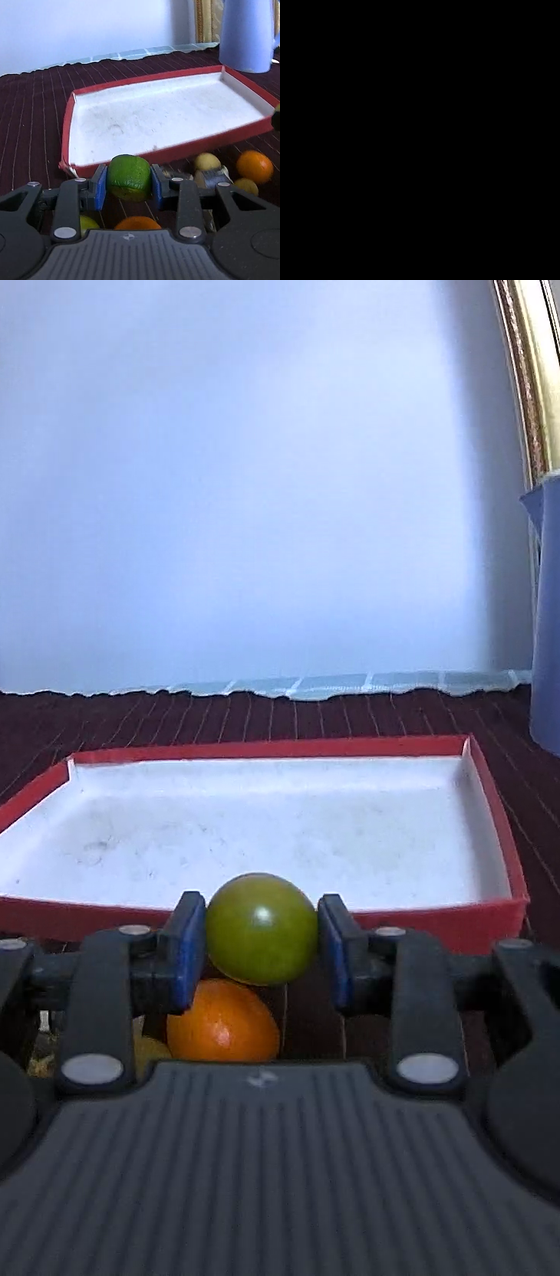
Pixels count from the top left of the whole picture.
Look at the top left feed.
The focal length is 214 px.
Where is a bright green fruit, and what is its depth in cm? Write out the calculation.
Location: (129, 177)
Edge pixels: (126, 201), (131, 155)
Apparent size = √((131 − 126)² + (201 − 155)²) = 46 px
True size ≈ 3.1 cm
Depth = focal length × true size ÷ apparent size = 214 × 3.1 ÷ 46 = 14.4 cm
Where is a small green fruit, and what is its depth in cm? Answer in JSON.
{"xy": [87, 222], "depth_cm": 17.1}
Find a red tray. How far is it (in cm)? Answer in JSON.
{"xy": [188, 153], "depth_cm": 24.9}
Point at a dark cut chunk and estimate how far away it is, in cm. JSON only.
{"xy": [213, 176], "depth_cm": 19.2}
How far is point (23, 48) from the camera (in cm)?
89.8
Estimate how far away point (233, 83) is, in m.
0.392
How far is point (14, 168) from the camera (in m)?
0.273
